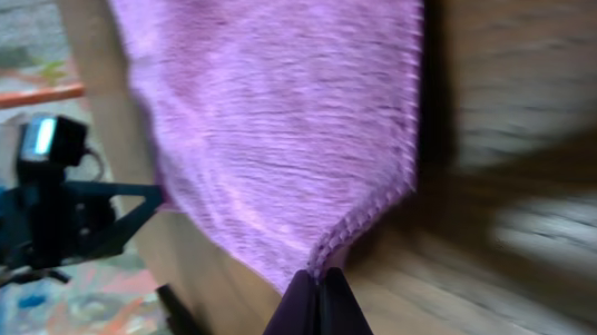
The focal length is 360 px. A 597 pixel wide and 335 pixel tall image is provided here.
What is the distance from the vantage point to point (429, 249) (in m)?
0.095

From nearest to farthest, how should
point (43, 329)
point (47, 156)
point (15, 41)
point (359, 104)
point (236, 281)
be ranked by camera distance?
point (359, 104) → point (236, 281) → point (47, 156) → point (15, 41) → point (43, 329)

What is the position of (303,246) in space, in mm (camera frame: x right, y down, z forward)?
(2, 33, 153)

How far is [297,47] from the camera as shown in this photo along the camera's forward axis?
0.115 meters

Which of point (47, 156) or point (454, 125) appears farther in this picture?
point (47, 156)

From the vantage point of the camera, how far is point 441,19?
0.240 feet

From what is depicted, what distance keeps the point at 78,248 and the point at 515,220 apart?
1.046ft

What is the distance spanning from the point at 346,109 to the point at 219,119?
0.308 feet

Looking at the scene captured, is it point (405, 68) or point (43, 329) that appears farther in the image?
point (43, 329)

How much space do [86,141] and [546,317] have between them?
1.226 ft

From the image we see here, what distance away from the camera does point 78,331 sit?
111.3 centimetres

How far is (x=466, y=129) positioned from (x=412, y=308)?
0.198 feet

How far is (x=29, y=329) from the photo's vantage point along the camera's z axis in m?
1.047

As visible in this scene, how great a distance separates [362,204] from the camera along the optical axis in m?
0.112

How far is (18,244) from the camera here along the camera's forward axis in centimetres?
27.9

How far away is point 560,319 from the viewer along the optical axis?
0.233ft

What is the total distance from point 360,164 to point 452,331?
0.172ft

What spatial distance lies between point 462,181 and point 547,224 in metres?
0.019

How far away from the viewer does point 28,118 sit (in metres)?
0.985

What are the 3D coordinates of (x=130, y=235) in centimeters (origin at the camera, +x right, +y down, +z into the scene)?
(-14.1, 5.7, 31.1)

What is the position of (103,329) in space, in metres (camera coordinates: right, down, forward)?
(-0.608, 0.507, 1.150)

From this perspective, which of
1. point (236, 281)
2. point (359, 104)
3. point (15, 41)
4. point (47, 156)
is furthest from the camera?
point (15, 41)

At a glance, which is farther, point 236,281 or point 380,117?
point 236,281
